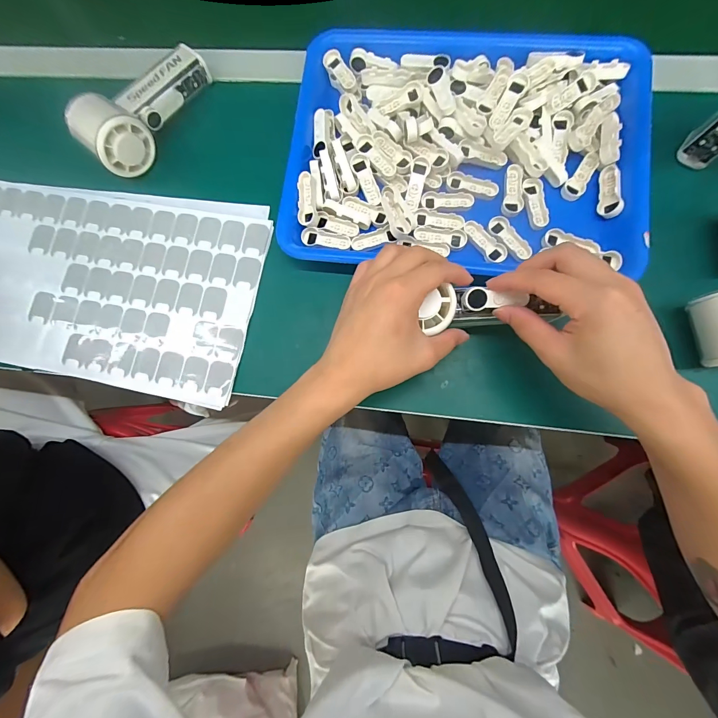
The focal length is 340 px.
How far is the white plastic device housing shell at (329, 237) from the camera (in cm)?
34.2
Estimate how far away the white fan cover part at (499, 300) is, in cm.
27.0
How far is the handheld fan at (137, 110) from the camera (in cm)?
35.9
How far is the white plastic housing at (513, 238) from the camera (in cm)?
32.3
